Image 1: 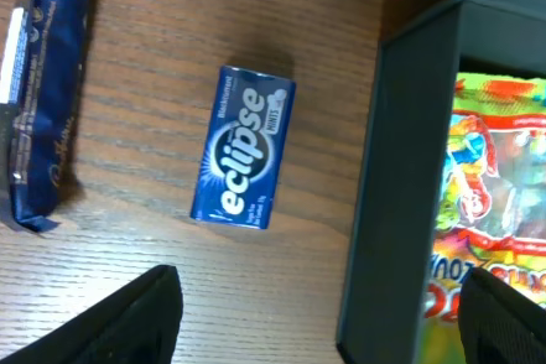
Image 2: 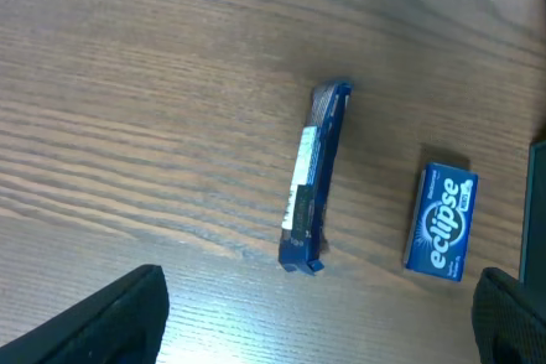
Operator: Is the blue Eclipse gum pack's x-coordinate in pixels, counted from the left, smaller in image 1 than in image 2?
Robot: yes
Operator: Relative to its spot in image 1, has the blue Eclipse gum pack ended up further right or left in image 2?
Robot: right
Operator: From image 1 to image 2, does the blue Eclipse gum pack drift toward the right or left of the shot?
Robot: right
